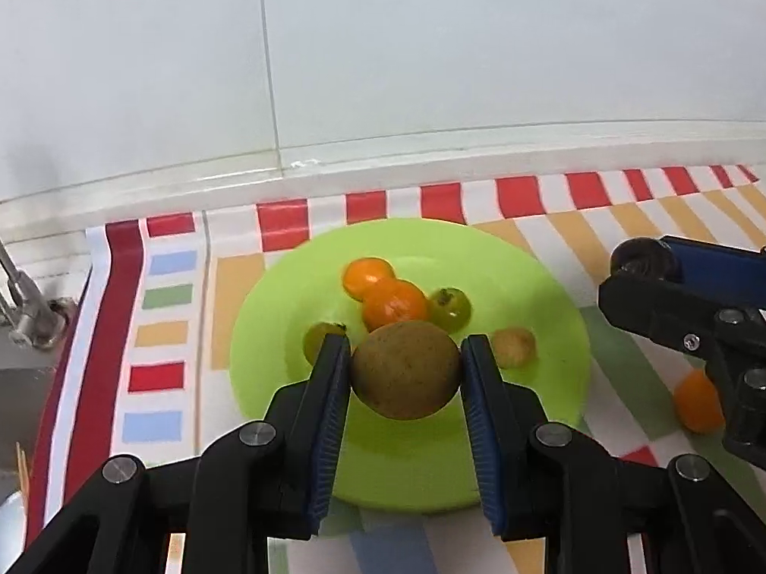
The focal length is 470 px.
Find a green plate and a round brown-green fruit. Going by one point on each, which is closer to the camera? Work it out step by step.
Green plate: pixel (399, 465), depth ≈ 21.6 cm
Round brown-green fruit: pixel (408, 366), depth ≈ 10.8 cm
Comparison: 10.8 < 21.6
Closer: round brown-green fruit
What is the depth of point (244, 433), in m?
0.077
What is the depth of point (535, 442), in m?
0.076
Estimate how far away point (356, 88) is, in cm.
34.7
